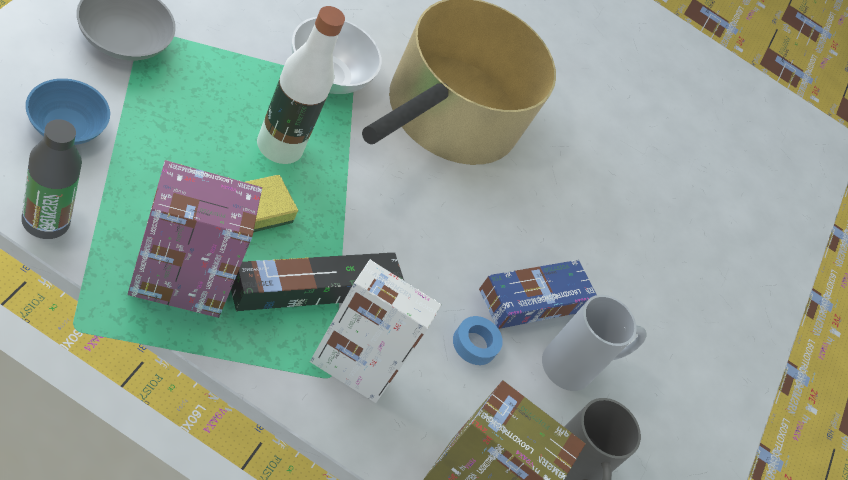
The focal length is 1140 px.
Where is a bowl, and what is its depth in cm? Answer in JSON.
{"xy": [126, 27], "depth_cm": 145.0}
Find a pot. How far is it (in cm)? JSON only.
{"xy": [476, 70], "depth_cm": 163.7}
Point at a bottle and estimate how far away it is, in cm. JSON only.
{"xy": [301, 91], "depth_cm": 131.4}
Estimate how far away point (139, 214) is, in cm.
130.2
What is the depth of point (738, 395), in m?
1.467
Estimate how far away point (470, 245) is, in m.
1.451
